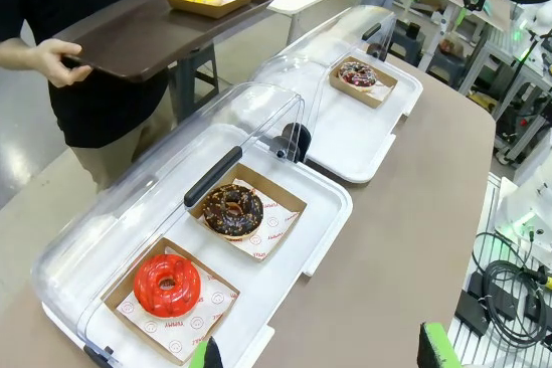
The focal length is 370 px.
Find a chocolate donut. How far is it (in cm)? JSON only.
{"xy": [232, 210], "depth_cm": 55.1}
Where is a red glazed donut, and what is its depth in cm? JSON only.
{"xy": [168, 281], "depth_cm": 47.8}
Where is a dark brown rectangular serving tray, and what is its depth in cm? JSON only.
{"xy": [137, 36], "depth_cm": 52.9}
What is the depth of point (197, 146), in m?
0.41
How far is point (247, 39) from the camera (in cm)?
244.4
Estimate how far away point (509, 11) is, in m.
1.82
